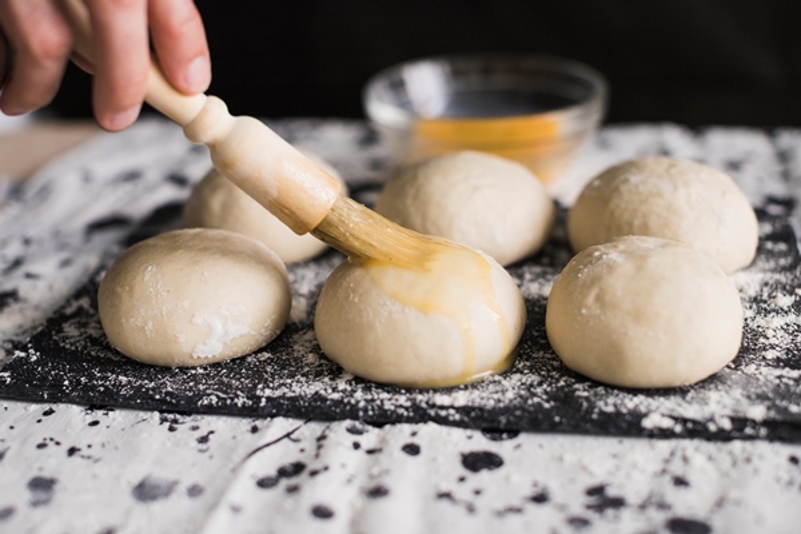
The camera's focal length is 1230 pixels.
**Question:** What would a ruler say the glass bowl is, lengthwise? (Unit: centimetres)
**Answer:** 12.1

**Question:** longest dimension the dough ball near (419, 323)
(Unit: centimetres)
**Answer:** 7.0

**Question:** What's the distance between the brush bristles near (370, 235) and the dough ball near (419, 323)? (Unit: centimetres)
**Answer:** 3.7

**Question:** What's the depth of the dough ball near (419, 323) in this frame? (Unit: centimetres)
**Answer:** 41.0

